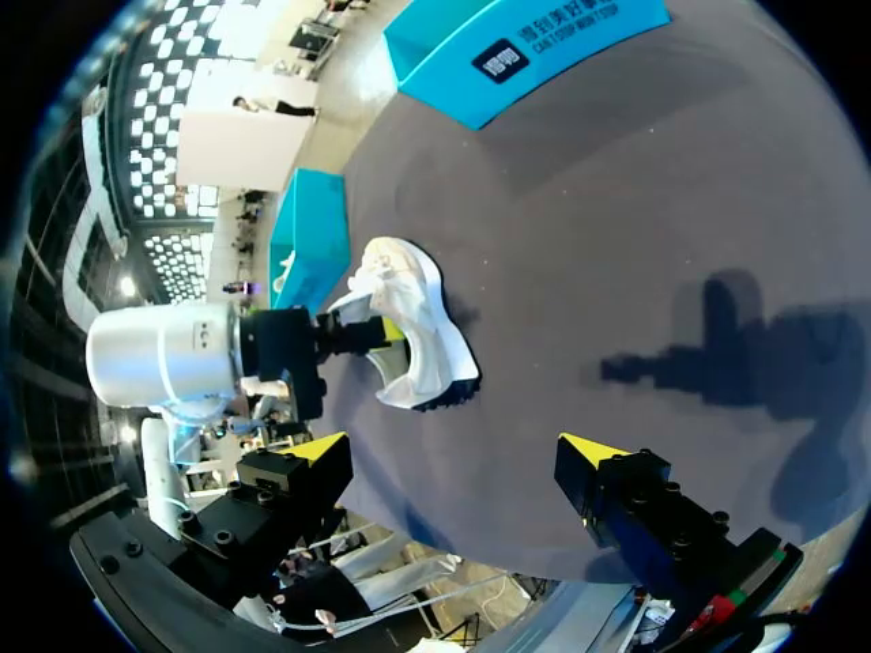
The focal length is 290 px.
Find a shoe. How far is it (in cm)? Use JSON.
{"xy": [425, 320], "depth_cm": 36.2}
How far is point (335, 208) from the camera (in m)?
0.624
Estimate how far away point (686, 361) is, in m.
0.192
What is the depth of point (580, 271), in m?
0.264
